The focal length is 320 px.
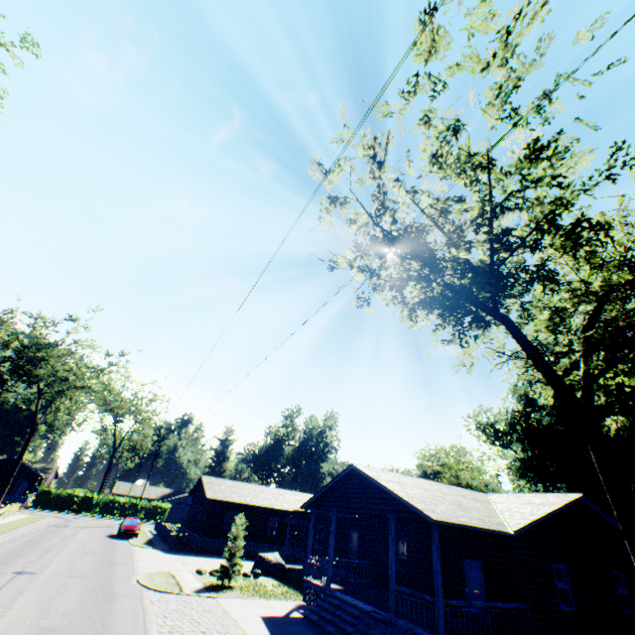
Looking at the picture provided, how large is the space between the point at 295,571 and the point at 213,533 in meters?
10.4

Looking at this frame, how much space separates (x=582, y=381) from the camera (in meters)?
9.73

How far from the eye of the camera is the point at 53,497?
51.1 m

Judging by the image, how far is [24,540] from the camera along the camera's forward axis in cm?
2352

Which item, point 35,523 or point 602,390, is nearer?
point 602,390

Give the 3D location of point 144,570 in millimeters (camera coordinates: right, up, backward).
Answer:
(-10634, -15509, -19500)

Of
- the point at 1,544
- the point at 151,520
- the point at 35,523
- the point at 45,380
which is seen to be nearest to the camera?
the point at 1,544

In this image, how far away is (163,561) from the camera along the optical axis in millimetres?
22875

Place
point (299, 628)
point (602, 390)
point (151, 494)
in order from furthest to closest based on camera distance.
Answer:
point (151, 494), point (299, 628), point (602, 390)

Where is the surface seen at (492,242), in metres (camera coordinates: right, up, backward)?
(5.68, 2.43, -10.29)

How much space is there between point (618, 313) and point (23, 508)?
69740 millimetres

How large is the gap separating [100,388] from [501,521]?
47.2 m

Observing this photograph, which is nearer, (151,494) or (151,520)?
(151,520)

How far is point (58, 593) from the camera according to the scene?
43.4 feet

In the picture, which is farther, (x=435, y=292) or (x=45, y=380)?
(x=45, y=380)

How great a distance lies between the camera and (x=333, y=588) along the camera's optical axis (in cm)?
1658

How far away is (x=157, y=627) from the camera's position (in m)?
11.2

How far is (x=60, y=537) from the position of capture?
1061 inches

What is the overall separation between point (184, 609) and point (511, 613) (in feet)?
43.4

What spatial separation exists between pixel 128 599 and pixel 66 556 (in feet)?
35.0

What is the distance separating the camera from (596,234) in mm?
7719

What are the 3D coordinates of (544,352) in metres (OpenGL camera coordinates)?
(7.37, -1.14, -10.32)

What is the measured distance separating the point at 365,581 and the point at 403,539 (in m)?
3.75
